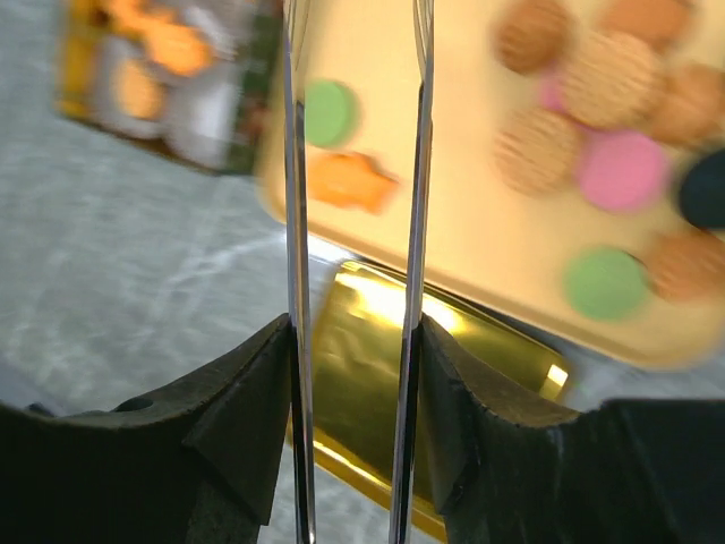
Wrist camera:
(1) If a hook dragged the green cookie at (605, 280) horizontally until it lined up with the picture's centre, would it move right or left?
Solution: left
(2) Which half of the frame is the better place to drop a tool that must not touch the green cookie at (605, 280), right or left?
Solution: left
